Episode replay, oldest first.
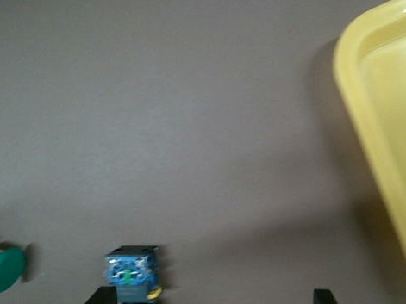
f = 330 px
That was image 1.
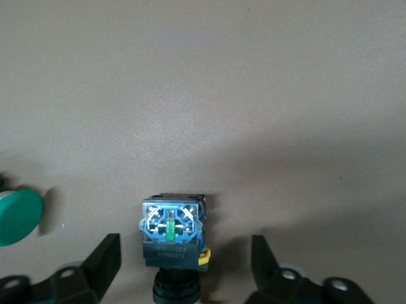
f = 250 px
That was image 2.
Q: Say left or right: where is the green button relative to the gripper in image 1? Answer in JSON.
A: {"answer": "left"}
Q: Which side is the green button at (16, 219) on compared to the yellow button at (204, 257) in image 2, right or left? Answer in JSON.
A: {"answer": "left"}
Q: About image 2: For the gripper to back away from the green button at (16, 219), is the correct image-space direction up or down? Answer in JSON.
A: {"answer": "down"}
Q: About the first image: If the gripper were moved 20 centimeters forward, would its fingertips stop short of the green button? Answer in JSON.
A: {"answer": false}
